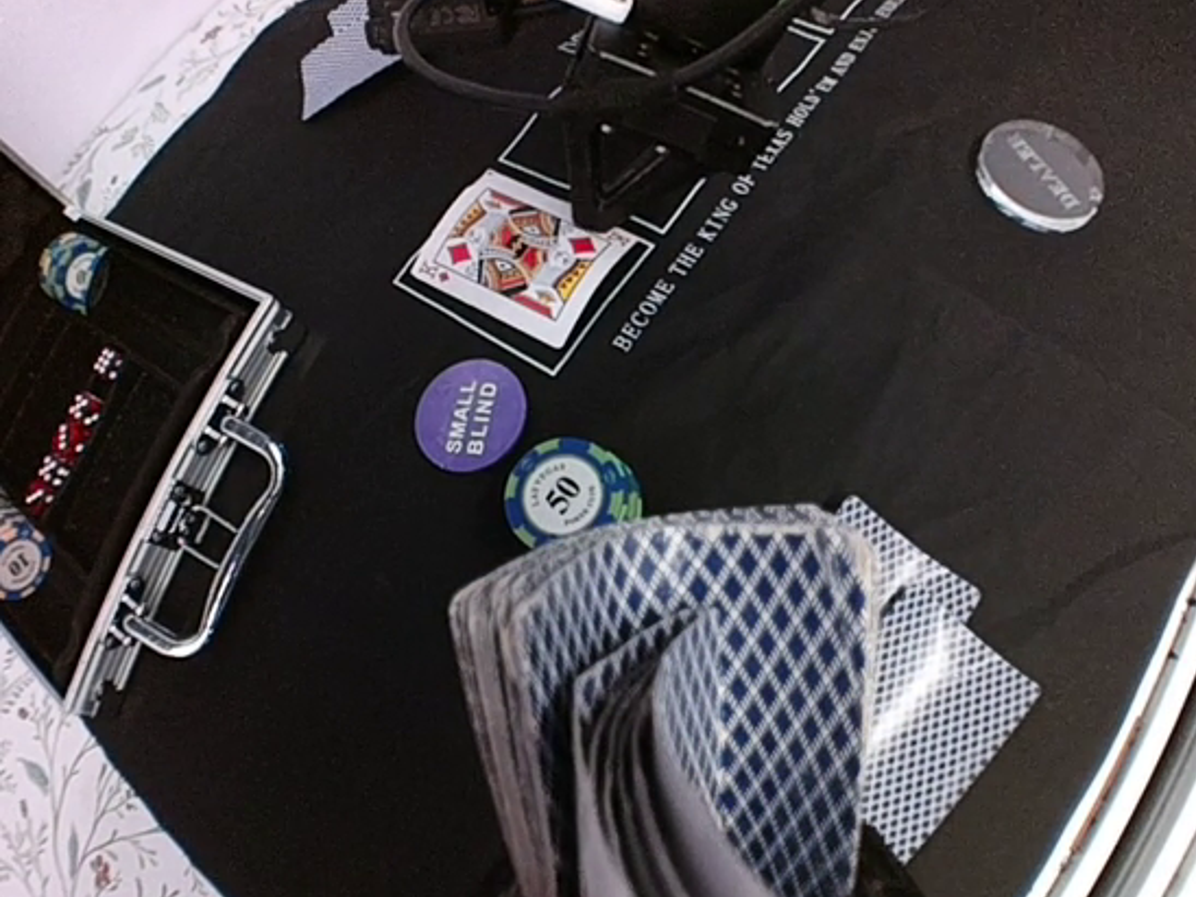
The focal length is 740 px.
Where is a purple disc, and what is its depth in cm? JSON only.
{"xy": [472, 411], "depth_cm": 28.0}
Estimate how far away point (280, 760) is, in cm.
24.9
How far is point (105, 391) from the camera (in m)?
0.291
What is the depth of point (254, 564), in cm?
27.3
